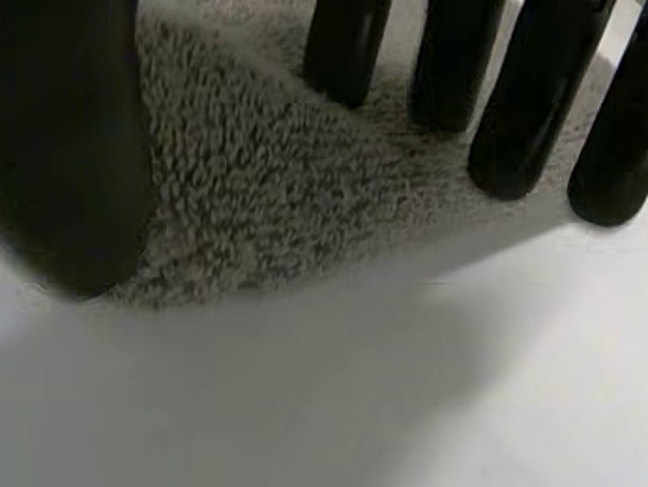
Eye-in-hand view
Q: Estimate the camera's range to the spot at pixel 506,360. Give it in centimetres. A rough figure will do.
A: 27 centimetres.
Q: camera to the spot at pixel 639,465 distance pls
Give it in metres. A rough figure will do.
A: 0.27 metres.
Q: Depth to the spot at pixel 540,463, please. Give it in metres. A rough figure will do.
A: 0.25 metres.
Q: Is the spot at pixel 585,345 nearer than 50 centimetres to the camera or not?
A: Yep.
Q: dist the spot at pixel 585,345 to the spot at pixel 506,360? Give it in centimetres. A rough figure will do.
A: 5 centimetres.
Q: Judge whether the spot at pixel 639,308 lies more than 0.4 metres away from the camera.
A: Nope.
